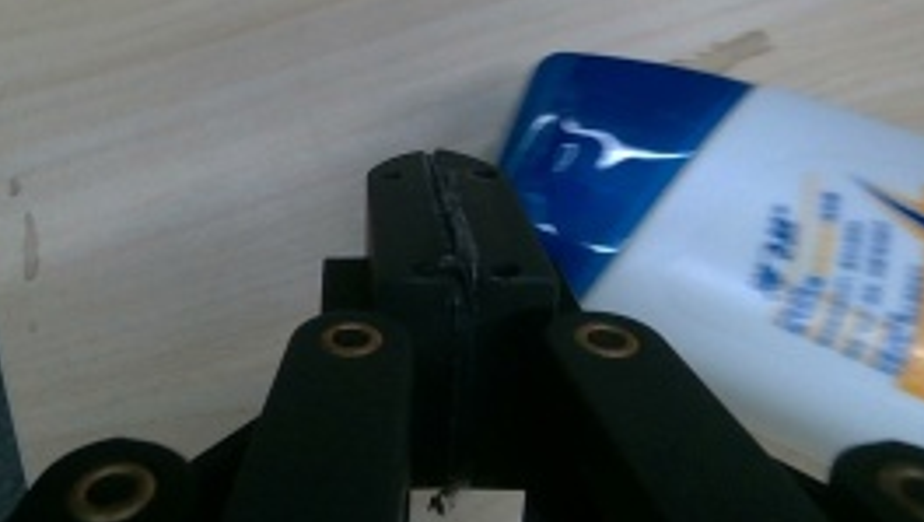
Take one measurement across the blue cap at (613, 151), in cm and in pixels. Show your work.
True size ≈ 3.0 cm
Edges: (529, 84), (664, 191)
Size in pixels = √((664 - 529)² + (191 - 84)²) = 172 px
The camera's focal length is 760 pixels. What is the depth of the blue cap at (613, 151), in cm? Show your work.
Distance from the camera = focal length · true size / size in pixels = 760 · 3.0 / 172 = 13.3 cm
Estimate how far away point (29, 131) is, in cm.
15.5
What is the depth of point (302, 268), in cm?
14.8
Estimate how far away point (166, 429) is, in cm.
13.8
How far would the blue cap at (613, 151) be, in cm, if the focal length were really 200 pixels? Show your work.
Distance from the camera = focal length · true size / size in pixels = 200 · 3.0 / 172 = 3.5 cm
